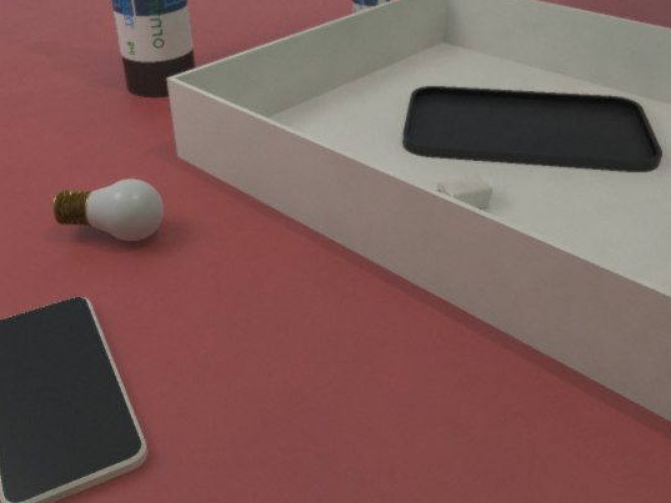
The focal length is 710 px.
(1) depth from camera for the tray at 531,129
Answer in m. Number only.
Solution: 0.660
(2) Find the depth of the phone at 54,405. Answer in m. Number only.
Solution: 0.387
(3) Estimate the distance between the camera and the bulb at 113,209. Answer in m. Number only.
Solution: 0.497
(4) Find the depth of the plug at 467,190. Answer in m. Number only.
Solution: 0.542
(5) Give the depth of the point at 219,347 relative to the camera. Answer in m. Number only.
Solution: 0.435
